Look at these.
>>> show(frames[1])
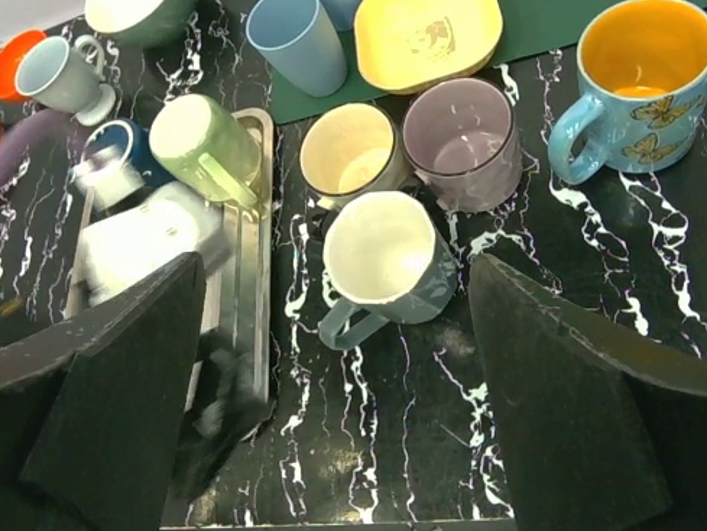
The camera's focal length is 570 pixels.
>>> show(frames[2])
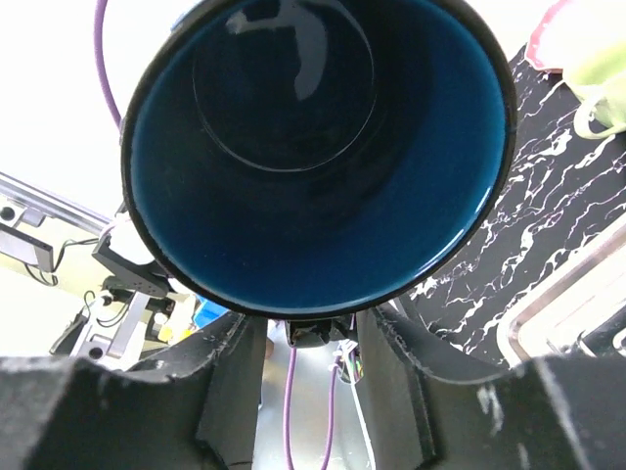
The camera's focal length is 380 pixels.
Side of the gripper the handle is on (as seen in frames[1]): right
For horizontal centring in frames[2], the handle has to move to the left.
